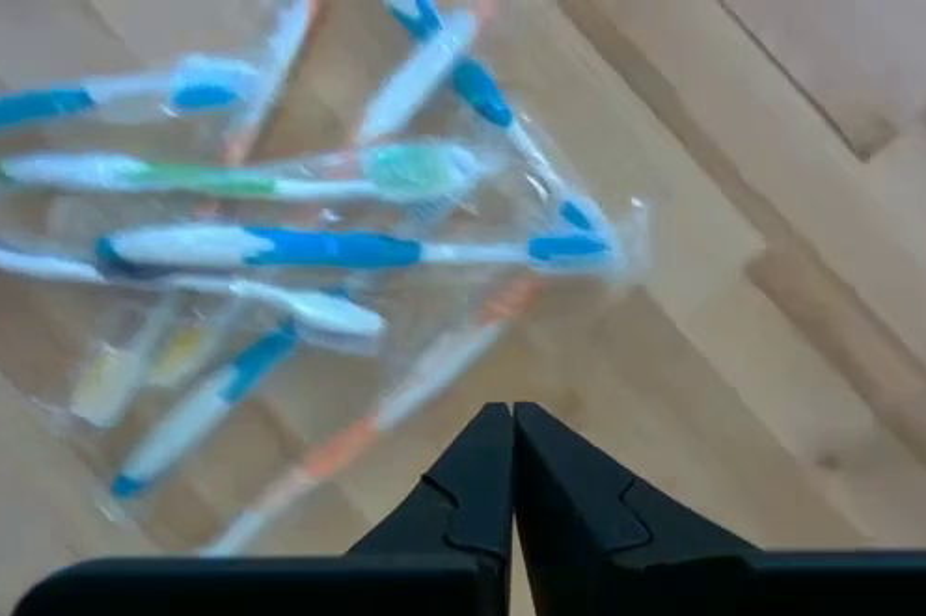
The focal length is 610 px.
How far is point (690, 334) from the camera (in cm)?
21.8
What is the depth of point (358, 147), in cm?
21.6
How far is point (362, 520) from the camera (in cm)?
22.6
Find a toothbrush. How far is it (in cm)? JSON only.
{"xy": [416, 174], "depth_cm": 19.6}
